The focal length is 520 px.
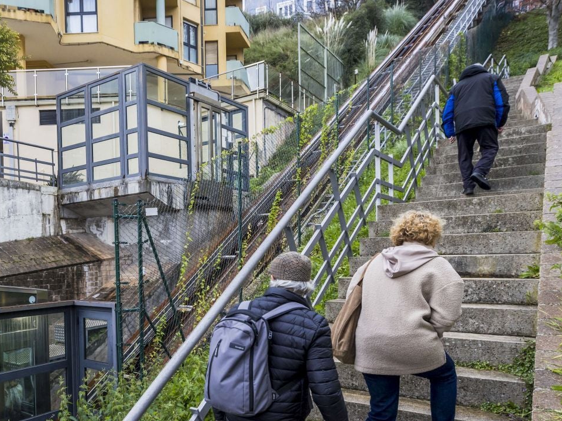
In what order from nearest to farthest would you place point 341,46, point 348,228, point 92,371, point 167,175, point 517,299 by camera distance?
point 517,299
point 348,228
point 92,371
point 167,175
point 341,46

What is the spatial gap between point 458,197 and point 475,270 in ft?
4.40

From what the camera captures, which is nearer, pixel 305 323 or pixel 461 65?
pixel 305 323

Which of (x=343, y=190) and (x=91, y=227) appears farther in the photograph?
(x=91, y=227)

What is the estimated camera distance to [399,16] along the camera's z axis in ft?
90.8

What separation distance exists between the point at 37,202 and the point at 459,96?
9.79m

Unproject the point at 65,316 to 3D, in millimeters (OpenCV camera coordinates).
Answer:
(-2677, 1304, 6005)

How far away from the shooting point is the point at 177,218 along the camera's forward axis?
37.8 feet

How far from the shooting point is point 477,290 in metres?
4.22

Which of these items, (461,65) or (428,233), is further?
(461,65)

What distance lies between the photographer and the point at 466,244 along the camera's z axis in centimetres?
480

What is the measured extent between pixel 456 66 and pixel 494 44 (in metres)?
9.21

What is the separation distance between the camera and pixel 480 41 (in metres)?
18.4

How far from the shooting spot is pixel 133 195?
11233 millimetres

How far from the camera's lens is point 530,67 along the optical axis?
17495mm

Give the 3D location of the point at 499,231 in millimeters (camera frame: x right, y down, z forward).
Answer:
(1800, 218, 4959)

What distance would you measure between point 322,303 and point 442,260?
1753 millimetres

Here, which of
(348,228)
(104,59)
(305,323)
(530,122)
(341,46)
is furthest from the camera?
(341,46)

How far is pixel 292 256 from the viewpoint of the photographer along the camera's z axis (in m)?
2.60

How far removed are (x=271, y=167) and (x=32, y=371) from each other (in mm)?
8886

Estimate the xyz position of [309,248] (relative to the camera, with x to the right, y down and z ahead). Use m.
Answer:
(0.19, 0.30, 4.08)

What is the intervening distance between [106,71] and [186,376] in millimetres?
15043

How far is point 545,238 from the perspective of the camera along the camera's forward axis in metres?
3.87
